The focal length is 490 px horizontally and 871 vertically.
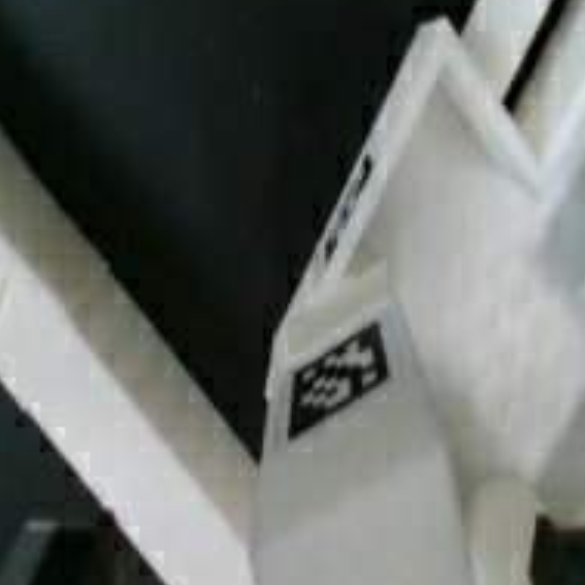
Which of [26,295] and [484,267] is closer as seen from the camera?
[26,295]

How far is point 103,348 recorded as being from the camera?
0.13 metres

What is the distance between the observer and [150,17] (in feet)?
0.48

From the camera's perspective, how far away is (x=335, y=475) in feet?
0.24

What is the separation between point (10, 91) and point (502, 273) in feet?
0.51

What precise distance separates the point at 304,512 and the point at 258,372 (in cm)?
9.1

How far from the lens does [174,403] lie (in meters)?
0.14

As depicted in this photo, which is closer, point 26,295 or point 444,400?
point 26,295

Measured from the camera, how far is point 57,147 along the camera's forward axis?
0.501ft

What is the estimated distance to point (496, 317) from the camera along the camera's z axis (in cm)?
15.1

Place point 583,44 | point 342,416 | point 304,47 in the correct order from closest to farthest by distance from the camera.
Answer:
point 342,416 < point 583,44 < point 304,47

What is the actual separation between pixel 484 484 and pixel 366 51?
0.09 meters

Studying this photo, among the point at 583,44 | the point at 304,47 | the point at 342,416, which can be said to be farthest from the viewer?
the point at 304,47

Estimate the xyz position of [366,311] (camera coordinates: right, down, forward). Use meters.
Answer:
(0.017, 0.002, 0.111)

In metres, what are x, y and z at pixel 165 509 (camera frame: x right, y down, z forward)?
(-0.035, 0.034, 0.135)

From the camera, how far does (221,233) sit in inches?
6.09

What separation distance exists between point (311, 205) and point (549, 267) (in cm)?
7.3

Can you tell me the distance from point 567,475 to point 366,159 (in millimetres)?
91

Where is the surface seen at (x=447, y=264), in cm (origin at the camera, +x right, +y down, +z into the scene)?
(4.7, -0.5, 15.0)

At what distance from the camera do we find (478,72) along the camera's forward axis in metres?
0.12

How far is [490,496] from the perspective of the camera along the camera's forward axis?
158 mm

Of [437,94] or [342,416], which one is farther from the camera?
[437,94]

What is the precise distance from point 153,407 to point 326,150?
0.07m
